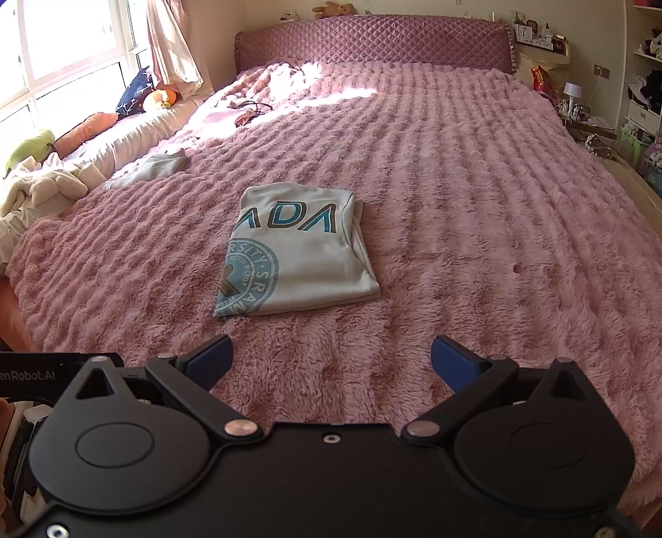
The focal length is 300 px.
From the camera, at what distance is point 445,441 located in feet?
0.176

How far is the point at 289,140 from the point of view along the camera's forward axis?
102.3 cm

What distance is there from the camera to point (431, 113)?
117.1cm

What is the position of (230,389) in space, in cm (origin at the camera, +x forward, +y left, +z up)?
(36.8, 13.7, -16.1)

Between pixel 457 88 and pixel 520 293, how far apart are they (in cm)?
148.1

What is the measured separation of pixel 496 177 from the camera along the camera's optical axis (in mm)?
696

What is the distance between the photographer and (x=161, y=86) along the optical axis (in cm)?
134.0

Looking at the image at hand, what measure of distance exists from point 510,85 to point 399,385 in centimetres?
179.9

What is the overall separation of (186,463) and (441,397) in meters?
0.354

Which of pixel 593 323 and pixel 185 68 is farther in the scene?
pixel 185 68

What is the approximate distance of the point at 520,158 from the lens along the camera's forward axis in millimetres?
780

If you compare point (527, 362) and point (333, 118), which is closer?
point (527, 362)

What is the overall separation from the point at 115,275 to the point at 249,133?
825mm

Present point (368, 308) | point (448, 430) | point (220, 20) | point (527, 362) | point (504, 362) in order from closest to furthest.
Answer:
1. point (448, 430)
2. point (504, 362)
3. point (527, 362)
4. point (368, 308)
5. point (220, 20)

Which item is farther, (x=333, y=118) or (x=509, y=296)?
(x=333, y=118)

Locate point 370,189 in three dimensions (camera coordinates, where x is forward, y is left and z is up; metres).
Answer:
(0.693, -0.084, 0.178)

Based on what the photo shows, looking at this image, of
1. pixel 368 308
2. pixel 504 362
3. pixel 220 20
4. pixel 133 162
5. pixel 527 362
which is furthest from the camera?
pixel 220 20

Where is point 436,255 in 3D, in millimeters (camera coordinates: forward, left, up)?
(511, -176, 19)

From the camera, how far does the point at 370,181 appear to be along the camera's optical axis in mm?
719

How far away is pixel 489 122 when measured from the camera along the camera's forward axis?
1.064 m

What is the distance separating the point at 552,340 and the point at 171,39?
2041mm

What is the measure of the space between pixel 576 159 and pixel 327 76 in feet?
4.852

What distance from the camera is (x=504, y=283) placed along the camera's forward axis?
44.2 centimetres
